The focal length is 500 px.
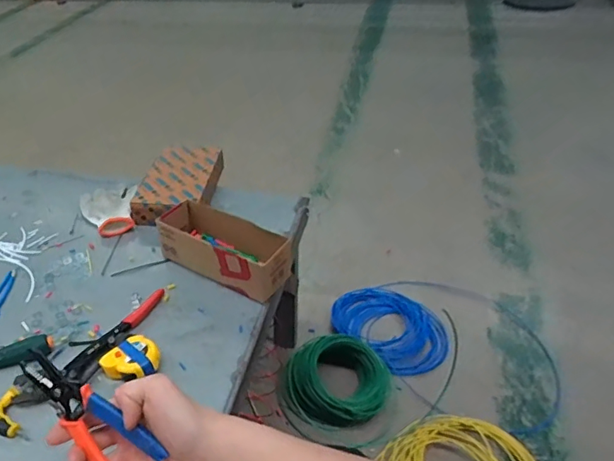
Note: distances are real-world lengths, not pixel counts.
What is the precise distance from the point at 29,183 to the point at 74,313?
1.608 feet

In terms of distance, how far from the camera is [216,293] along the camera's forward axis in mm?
834

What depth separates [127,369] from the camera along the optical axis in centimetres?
65.6

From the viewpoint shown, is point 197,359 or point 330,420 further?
point 330,420

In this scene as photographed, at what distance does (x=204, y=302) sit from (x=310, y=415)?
0.460m

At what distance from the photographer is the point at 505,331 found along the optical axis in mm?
1437

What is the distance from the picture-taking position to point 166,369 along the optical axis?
70.1 cm

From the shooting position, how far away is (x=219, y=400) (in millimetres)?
662

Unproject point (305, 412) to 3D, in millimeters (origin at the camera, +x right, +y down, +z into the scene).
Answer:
(-7, 411, 1124)

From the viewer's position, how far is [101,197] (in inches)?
40.44

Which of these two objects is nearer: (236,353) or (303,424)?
(236,353)

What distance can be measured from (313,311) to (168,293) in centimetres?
71.7

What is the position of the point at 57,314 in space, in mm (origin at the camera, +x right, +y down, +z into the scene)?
(-416, 141, 778)

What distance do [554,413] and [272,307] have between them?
78.8 centimetres

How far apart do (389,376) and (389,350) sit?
102mm

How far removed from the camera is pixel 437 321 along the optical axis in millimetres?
1427

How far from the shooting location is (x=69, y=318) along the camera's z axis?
77.1cm

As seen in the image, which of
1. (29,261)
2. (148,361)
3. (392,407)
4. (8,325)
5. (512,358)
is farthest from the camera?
(512,358)

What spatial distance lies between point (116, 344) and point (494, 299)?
1.193m

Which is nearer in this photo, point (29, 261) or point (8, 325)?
point (8, 325)

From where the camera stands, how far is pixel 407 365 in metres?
1.249

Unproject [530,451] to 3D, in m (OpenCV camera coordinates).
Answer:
(0.467, 0.472, 1.137)

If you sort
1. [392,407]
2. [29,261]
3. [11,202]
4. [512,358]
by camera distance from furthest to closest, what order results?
[512,358] > [392,407] > [11,202] > [29,261]
